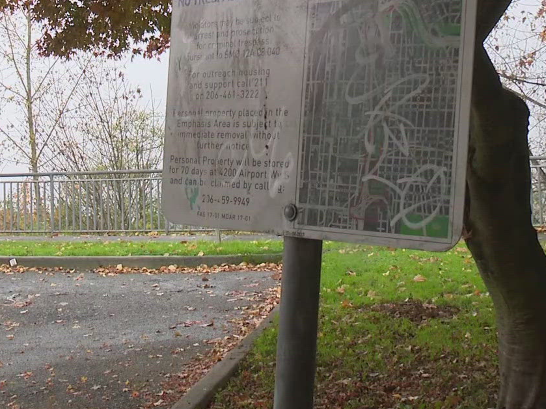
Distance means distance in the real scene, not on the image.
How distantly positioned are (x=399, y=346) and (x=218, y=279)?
5.37 m

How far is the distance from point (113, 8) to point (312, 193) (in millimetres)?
7120

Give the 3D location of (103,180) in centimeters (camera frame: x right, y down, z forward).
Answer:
(-320, -45, 1594)

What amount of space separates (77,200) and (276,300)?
7233 millimetres

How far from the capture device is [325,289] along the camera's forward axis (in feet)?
31.6

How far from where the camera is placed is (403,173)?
6.70ft

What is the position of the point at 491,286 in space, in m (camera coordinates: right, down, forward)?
(1.16, 0.44, 4.88)

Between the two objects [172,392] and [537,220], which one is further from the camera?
[537,220]

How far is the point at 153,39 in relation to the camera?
1029cm

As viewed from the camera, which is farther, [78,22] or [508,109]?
[78,22]

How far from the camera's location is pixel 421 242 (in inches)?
79.2

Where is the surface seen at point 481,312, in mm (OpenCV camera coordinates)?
(1818, 952, 8012)

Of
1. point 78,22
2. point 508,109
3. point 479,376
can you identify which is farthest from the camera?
point 78,22

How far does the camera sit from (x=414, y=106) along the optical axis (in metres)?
2.04

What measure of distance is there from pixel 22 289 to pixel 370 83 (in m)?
9.85

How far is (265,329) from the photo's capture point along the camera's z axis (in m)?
7.55

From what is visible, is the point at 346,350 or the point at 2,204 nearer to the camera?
the point at 346,350

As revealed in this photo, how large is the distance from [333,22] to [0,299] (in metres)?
9.18

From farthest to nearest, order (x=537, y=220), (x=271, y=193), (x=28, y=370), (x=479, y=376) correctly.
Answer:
(x=537, y=220), (x=28, y=370), (x=479, y=376), (x=271, y=193)

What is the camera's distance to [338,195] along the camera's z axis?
2149 mm

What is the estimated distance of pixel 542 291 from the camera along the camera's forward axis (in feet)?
15.6

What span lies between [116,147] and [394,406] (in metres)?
16.1

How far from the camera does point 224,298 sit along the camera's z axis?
409 inches
